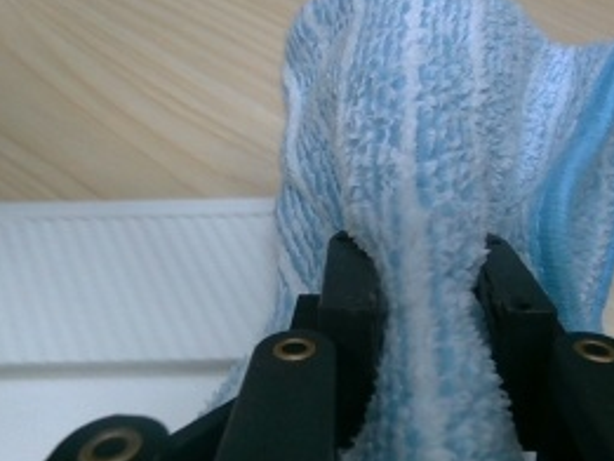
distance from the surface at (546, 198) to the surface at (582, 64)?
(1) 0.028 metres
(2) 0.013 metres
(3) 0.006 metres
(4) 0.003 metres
1

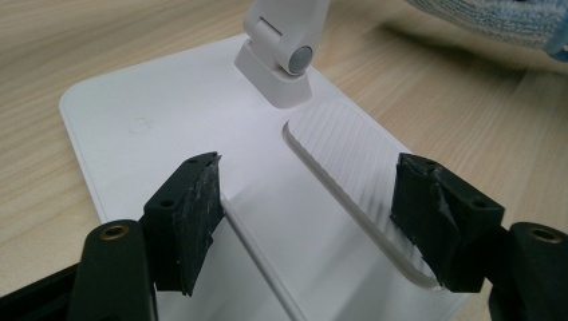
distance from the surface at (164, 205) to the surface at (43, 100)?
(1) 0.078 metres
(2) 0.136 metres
2

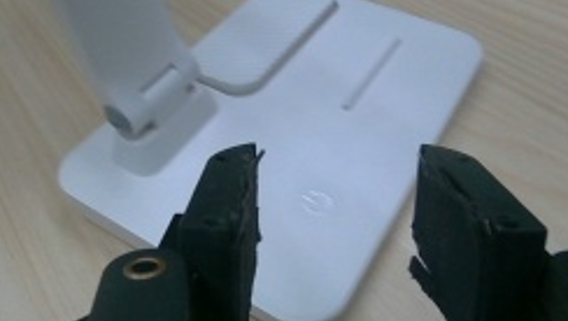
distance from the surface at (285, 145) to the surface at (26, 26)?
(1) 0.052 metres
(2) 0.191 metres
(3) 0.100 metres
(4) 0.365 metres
2

